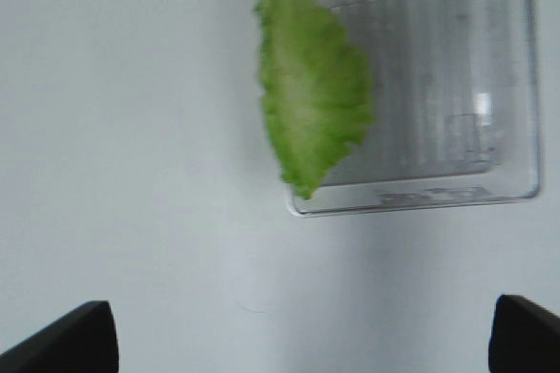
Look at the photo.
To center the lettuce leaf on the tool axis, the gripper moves 1 centimeter to the right and 5 centimeters up.
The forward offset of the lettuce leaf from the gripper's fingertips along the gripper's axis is 18 centimeters.
